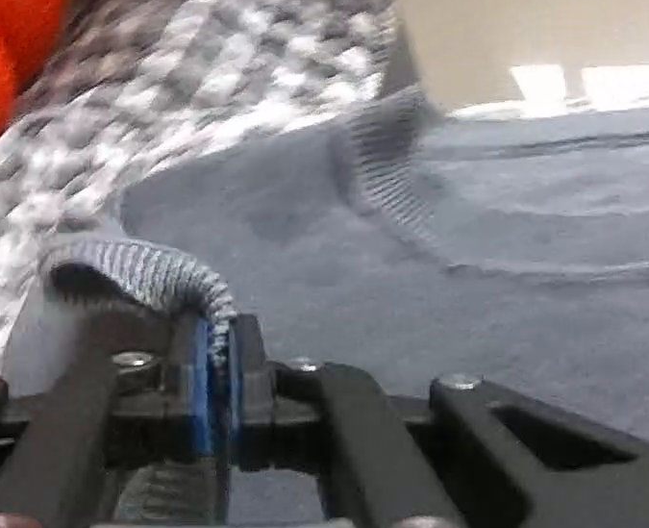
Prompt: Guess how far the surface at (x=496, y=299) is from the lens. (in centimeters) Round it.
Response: 21 cm

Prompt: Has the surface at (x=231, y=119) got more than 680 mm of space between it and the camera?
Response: nope

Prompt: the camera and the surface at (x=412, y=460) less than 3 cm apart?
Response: nope

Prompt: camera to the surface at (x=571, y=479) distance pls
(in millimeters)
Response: 74 mm

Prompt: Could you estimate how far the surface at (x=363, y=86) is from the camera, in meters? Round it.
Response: 0.43 m

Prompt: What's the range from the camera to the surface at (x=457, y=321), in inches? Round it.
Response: 8 in

